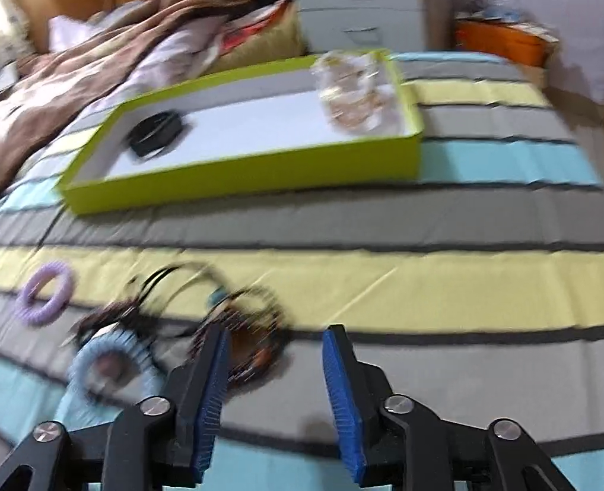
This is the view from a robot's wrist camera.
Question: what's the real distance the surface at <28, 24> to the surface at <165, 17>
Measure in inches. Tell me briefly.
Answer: Measured point to point, the surface at <28, 24> and the surface at <165, 17> are 74.5 in apart.

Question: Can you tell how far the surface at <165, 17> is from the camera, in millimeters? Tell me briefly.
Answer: From the lens, the surface at <165, 17> is about 893 mm away.

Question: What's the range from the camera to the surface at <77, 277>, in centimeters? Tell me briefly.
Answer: Measured from the camera, the surface at <77, 277> is 22.0 cm away.

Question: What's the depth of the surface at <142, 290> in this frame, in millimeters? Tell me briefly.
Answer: The distance from the camera to the surface at <142, 290> is 190 mm.

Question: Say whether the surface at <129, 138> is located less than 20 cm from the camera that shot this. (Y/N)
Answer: N

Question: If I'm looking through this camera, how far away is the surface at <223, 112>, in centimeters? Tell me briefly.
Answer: In camera coordinates, the surface at <223, 112> has a depth of 32.6 cm.

